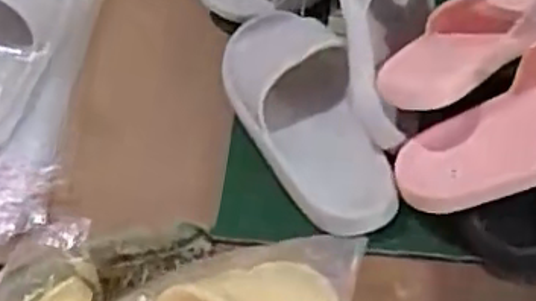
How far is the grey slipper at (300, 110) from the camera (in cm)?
79.7
